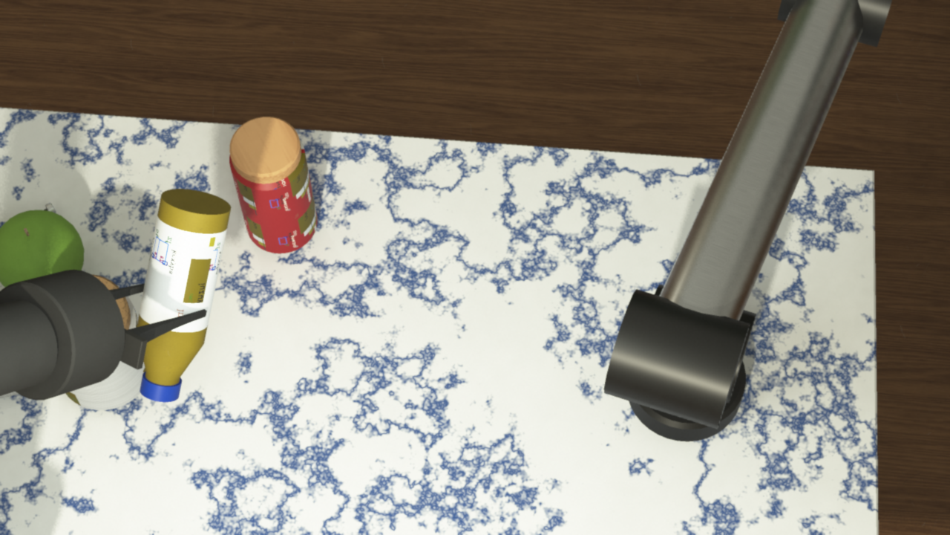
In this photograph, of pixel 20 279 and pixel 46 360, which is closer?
pixel 46 360

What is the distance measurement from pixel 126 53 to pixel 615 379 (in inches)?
56.29

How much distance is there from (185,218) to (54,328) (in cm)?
14.2

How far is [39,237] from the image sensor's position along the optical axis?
1539mm

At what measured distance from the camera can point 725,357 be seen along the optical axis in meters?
1.21

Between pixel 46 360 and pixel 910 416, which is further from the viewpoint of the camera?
pixel 910 416

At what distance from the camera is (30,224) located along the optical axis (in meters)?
1.55

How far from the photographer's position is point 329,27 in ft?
8.18

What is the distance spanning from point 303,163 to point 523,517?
351 mm

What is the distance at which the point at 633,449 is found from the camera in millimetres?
1520

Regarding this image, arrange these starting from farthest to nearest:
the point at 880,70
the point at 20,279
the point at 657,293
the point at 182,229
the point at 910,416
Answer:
the point at 880,70 → the point at 910,416 → the point at 20,279 → the point at 657,293 → the point at 182,229

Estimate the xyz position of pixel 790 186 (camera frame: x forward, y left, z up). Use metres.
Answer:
(1.310, -0.231, 0.060)

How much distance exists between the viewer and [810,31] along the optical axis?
1371mm

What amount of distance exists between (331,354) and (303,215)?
4.91 inches

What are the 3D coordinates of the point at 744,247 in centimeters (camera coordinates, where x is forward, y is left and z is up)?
(126.7, -19.1, 1.4)

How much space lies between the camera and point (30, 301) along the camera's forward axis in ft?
3.92

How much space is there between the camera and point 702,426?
1.49 meters
